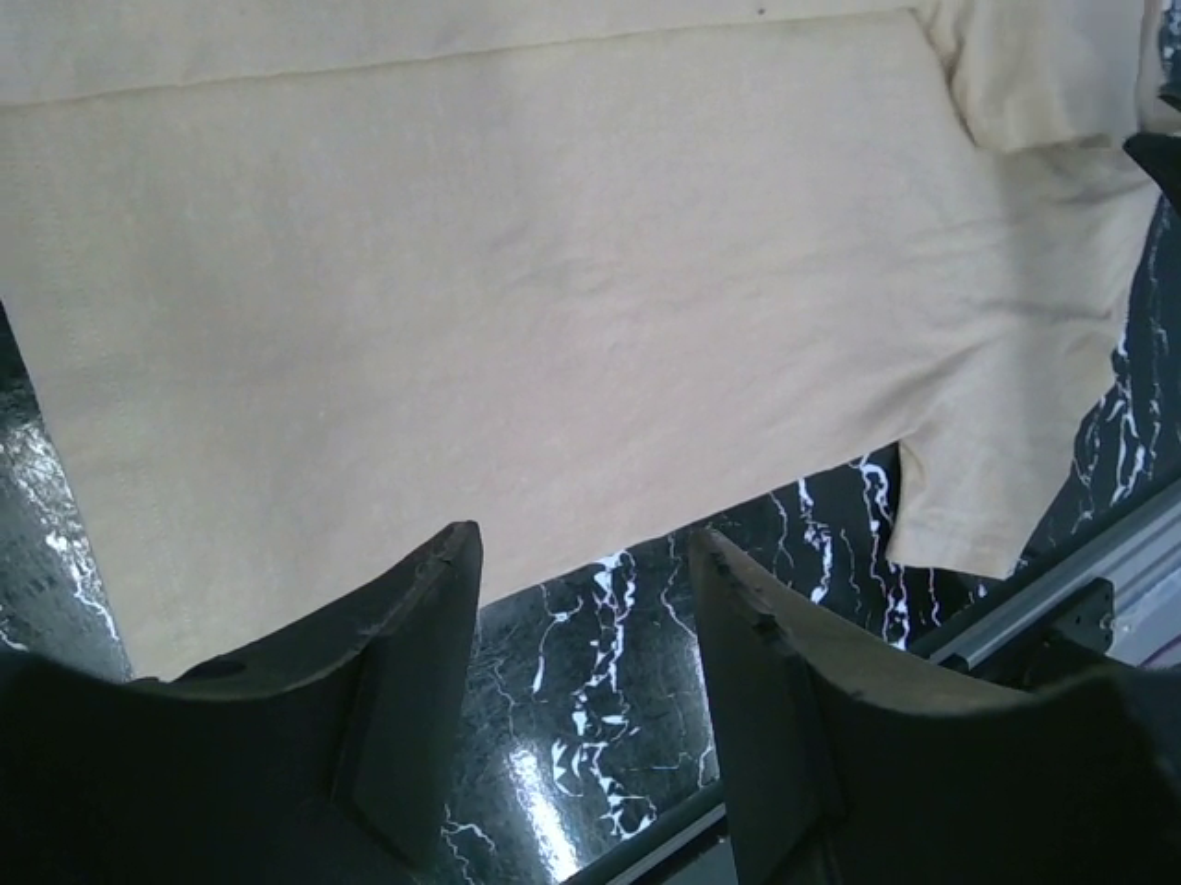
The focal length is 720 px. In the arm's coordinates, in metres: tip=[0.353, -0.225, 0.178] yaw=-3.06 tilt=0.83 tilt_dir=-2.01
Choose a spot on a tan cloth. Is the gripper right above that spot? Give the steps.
Tan cloth: pixel (572, 290)
Spot straight below the gripper: (393, 434)
Offset right in the picture ≈ 0.078 m
Offset up in the picture ≈ 0.059 m
Picture right, in the arm's axes = (cos(yaw), sin(yaw)) = (cos(-3.06), sin(-3.06)) = (-0.997, -0.082)
Picture up, in the arm's axes = (-sin(yaw), cos(yaw)) = (0.082, -0.997)
Move = offset right * picture right + offset up * picture up = 0.078 * (-0.997, -0.082) + 0.059 * (0.082, -0.997) = (-0.073, -0.065) m
Target = tip + move = (0.353, -0.225) + (-0.073, -0.065) = (0.280, -0.290) m
Distance to move = sqrt((-0.073)^2 + (-0.065)^2) = 0.098 m
Lined up (within 0.02 m)? 0.098 >= 0.02, so no
